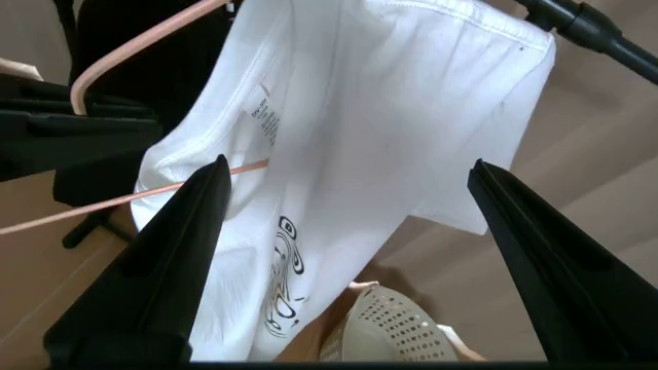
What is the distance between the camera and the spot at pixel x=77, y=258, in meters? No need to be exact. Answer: 1.09 m.
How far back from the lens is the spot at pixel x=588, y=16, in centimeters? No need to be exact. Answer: 32 cm.
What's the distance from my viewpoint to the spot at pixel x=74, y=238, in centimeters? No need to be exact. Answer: 111 cm.
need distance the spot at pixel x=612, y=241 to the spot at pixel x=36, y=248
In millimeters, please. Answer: 1588 mm.
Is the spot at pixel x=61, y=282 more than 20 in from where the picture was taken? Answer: Yep.
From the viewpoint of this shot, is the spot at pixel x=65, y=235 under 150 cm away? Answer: Yep.
